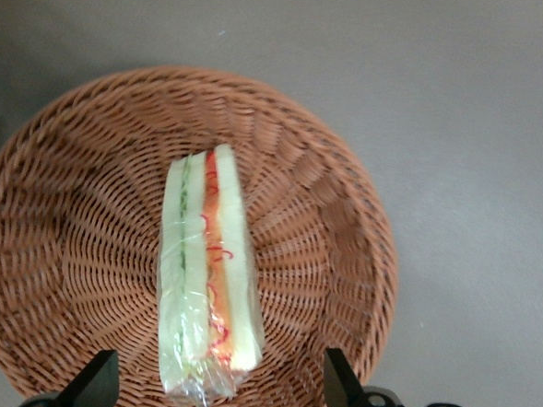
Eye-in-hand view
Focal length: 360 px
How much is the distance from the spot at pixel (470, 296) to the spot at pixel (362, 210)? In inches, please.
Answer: 5.4 in
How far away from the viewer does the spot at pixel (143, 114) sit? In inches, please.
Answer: 9.5 in
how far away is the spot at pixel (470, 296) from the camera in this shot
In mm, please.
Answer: 296 mm
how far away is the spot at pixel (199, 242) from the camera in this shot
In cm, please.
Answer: 21.4 cm
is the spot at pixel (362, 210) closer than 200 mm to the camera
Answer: no
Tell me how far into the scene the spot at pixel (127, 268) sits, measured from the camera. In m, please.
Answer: 0.282 m
